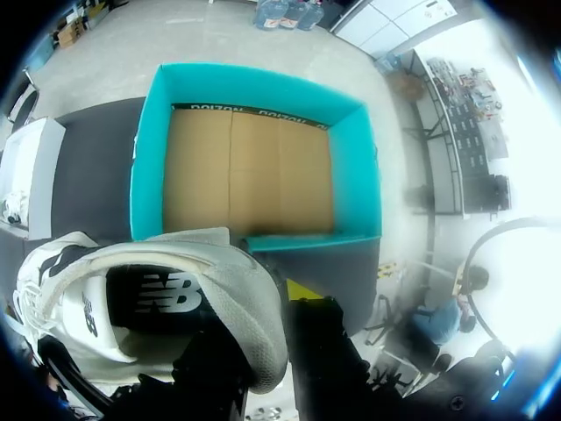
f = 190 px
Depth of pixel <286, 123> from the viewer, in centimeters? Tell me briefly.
The depth of pixel <286, 123> is 41.0 centimeters.
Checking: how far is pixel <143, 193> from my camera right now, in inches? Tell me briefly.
Seen from the camera, pixel <143, 193> lies at a depth of 8.1 inches.
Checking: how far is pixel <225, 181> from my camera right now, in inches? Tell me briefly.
The depth of pixel <225, 181> is 14.3 inches.
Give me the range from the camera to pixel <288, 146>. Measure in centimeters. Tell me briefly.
The depth of pixel <288, 146> is 41.1 centimeters.
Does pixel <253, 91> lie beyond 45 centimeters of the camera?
no
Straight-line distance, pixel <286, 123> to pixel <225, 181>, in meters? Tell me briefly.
Measured point to point, pixel <286, 123> and pixel <225, 181> are 0.203 meters apart.
